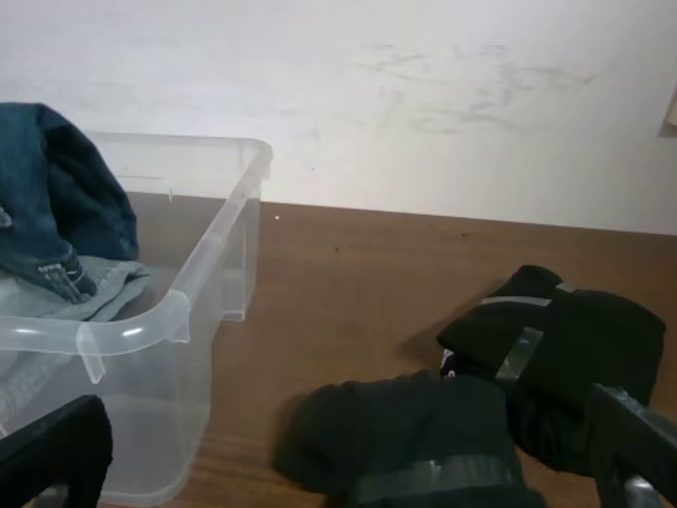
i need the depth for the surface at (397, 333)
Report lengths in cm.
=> roughly 39.7 cm
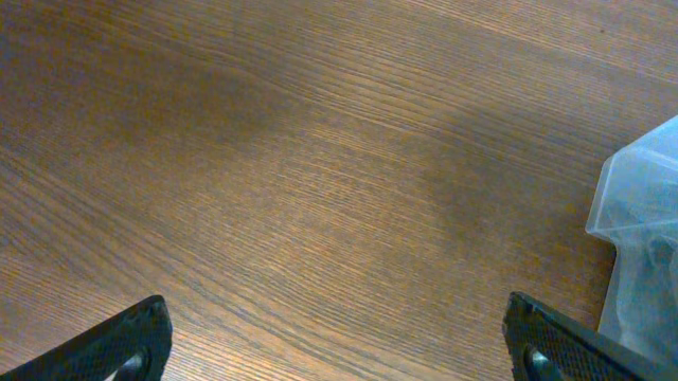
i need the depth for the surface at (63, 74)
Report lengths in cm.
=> roughly 26.0 cm
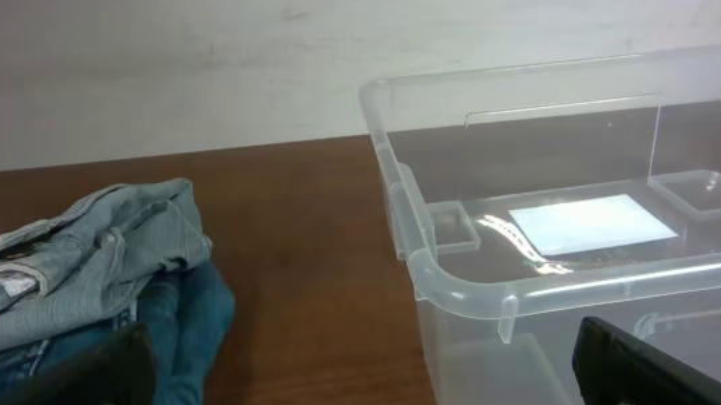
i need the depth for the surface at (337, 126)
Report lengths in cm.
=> roughly 61.9 cm
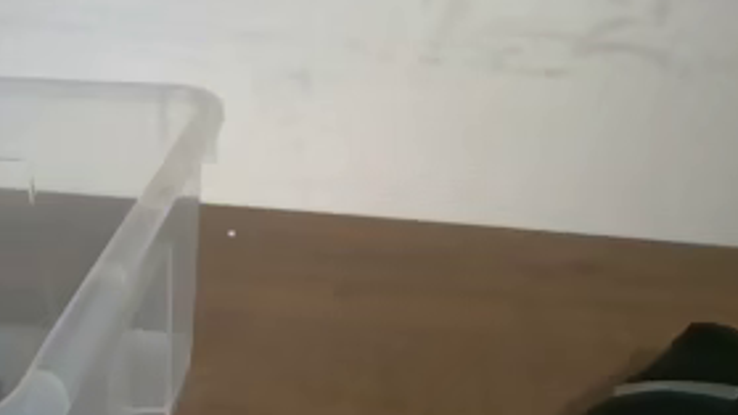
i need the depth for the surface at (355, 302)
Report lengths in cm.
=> roughly 51.0 cm
